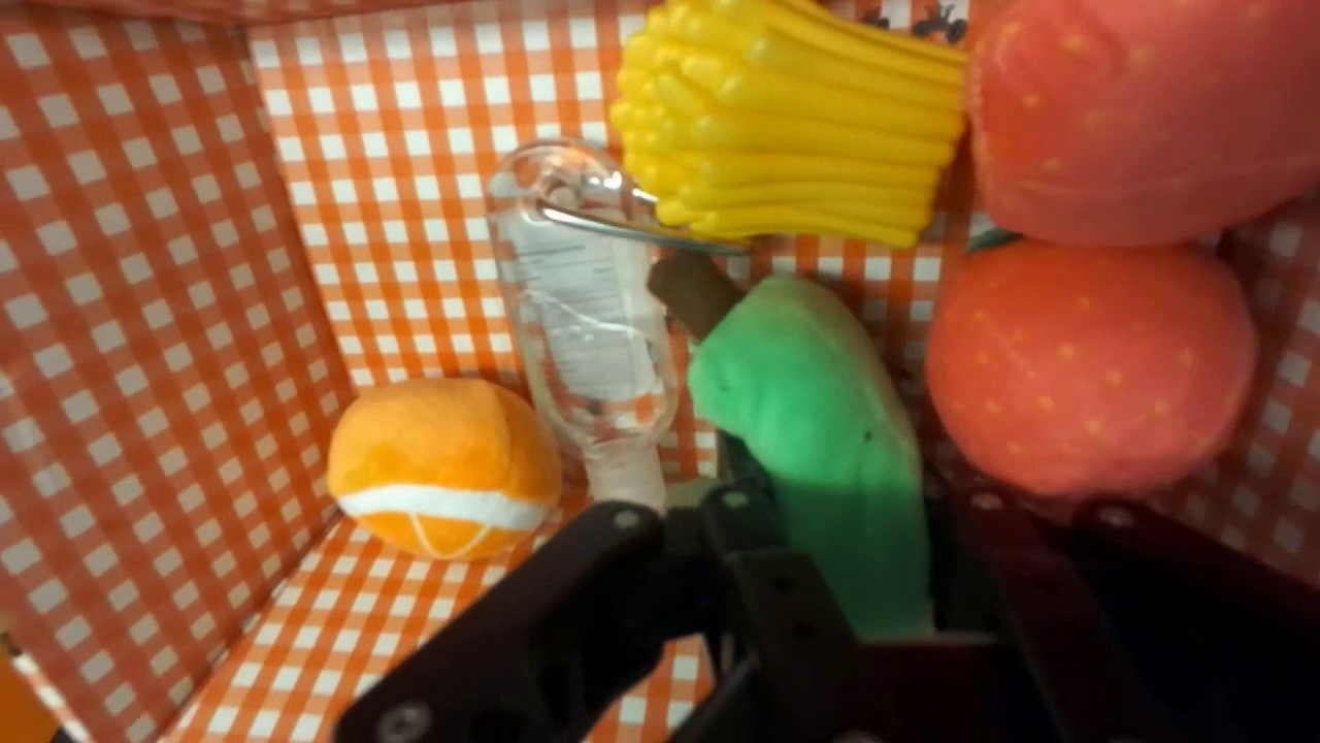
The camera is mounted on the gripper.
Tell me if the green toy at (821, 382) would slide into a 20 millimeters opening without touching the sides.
no
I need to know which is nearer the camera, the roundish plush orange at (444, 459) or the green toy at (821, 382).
the green toy
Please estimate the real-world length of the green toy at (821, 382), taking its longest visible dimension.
81 millimeters
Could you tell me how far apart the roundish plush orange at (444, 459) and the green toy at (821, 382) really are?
91 millimeters
